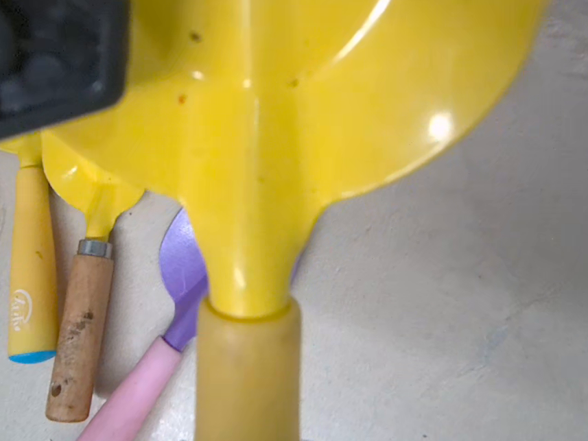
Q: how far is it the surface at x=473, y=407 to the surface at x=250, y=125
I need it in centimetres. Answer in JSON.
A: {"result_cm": 20.7}
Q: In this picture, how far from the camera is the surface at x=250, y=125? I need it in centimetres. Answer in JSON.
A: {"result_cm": 7.2}
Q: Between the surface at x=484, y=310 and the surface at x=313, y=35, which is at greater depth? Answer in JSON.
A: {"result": "surface at x=484, y=310"}
